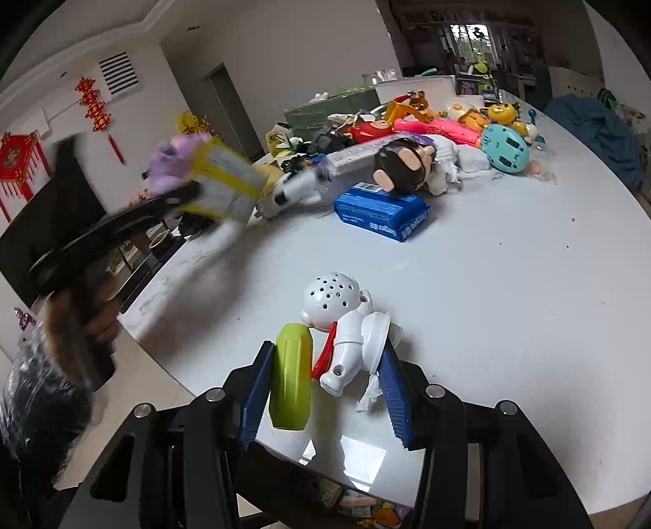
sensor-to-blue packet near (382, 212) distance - 20 cm
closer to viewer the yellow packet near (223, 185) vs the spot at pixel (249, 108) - The yellow packet near (223, 185)
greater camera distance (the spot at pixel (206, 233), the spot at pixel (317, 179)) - The spot at pixel (206, 233)
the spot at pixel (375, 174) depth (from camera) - 20 cm
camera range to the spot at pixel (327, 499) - 46 cm
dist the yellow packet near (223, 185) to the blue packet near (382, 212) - 15 cm
